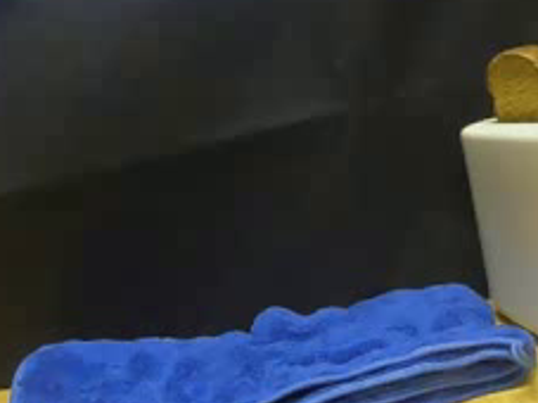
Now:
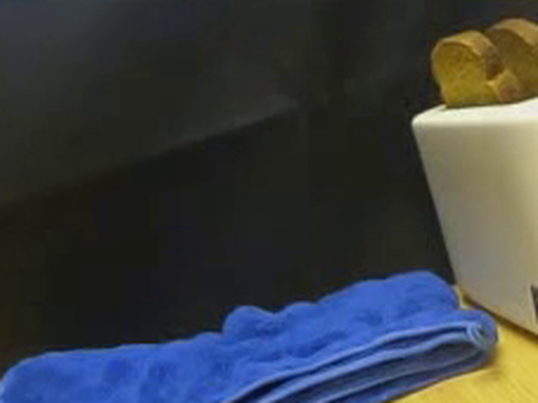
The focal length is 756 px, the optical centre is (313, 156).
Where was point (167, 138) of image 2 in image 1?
[210, 130]
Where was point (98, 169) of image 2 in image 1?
[136, 156]
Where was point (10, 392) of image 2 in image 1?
[28, 379]
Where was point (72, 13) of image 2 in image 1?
out of view
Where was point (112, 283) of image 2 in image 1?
[139, 273]
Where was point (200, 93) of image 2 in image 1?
[248, 87]
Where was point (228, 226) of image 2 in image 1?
[264, 223]
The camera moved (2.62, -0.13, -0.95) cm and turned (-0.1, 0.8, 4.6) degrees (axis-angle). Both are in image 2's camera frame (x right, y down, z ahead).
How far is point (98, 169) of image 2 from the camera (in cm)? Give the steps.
Match in image 1: (136, 156)
Lens distortion: too large to triangulate
Depth ≈ 59.9 cm
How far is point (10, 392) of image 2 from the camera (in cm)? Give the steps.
Match in image 1: (28, 379)
Lens distortion: too large to triangulate
Depth ≈ 49.6 cm
